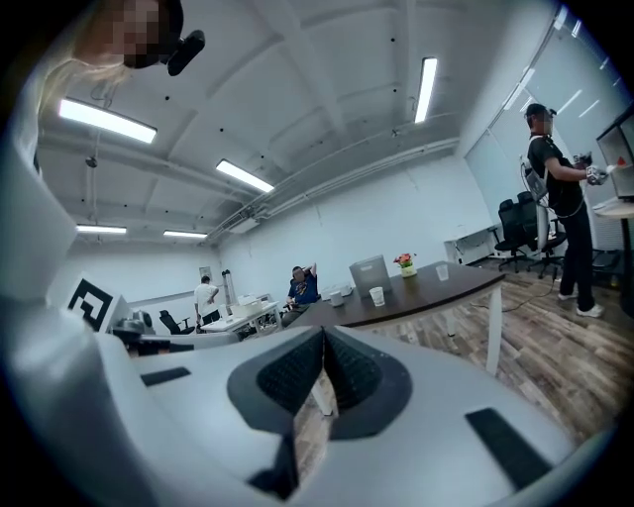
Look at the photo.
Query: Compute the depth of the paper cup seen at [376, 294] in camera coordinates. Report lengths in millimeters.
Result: 752 millimeters.
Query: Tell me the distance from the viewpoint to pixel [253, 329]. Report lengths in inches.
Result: 121.0 inches.
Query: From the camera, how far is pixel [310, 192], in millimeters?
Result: 3218 millimeters.
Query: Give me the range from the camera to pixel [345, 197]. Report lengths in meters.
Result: 3.485 meters.
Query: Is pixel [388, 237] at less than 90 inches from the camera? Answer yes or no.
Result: No.
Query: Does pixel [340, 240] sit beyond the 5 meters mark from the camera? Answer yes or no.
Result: No.
